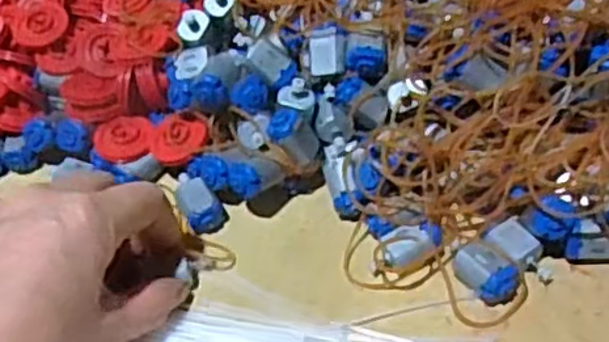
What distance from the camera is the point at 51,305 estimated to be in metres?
0.292

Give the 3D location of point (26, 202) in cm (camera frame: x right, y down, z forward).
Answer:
(-11.4, 1.3, 32.0)

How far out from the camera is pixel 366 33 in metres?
0.399

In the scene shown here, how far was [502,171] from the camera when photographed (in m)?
0.366

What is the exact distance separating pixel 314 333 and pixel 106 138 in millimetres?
158

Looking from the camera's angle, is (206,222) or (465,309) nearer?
(465,309)

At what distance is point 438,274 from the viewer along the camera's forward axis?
1.219 ft

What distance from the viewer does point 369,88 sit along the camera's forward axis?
0.397 meters

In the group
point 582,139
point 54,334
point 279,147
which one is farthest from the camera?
point 279,147

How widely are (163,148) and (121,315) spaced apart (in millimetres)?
115

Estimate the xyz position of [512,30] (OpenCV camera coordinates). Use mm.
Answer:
(97, -65, 371)

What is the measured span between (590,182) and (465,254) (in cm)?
6.2

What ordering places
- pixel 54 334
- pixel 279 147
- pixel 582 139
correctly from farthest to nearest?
pixel 279 147, pixel 582 139, pixel 54 334

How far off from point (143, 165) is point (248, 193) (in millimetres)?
70

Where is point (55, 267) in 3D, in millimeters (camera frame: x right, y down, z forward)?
(-95, 37, 298)

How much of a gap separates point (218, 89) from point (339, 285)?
0.374 feet

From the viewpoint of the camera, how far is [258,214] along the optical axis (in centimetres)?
40.9

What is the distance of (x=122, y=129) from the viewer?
1.397 ft

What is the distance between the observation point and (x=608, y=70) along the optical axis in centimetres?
35.0

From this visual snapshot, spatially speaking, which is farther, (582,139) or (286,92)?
(286,92)

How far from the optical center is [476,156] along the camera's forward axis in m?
0.372

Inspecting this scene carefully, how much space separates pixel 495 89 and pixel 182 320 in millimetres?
181

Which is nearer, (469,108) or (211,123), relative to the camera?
(469,108)
